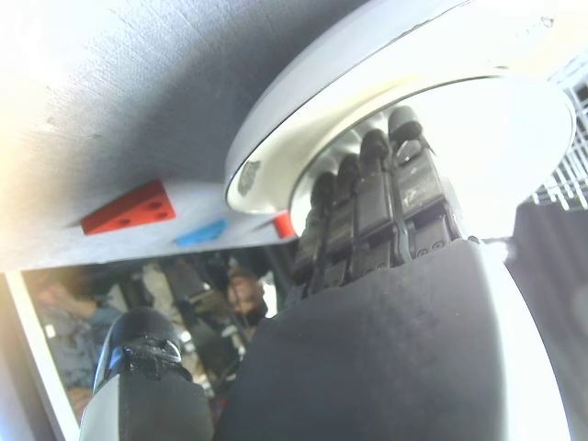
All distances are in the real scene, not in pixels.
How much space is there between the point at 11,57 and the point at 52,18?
1.5 centimetres

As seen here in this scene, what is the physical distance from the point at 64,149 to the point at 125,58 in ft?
0.151

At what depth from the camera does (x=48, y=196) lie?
12.6cm

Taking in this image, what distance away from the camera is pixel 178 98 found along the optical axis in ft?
0.344

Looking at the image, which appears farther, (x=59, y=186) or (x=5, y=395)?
(x=5, y=395)

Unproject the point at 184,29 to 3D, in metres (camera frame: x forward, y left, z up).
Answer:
(0.080, 0.035, 0.055)

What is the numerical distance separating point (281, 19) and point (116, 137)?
0.072 meters

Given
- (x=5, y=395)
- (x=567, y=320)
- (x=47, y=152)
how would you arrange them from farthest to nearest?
(x=567, y=320) > (x=5, y=395) > (x=47, y=152)

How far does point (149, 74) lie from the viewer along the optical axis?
0.090 m

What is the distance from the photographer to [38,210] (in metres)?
0.133

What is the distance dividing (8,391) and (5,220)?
0.374m

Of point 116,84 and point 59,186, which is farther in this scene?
point 59,186

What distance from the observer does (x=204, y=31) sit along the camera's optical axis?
0.084 metres

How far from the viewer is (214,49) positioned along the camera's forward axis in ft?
0.299

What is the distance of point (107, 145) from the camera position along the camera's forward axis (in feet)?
0.370

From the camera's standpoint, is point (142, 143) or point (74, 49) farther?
point (142, 143)

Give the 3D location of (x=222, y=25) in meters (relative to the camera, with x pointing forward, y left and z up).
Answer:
(0.084, 0.025, 0.059)

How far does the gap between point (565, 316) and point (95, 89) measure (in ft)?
3.176

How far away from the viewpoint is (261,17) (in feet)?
0.287

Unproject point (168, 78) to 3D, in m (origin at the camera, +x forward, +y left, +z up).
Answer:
(0.094, 0.045, 0.049)

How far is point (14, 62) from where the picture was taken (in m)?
0.067

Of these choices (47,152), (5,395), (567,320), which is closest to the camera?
(47,152)
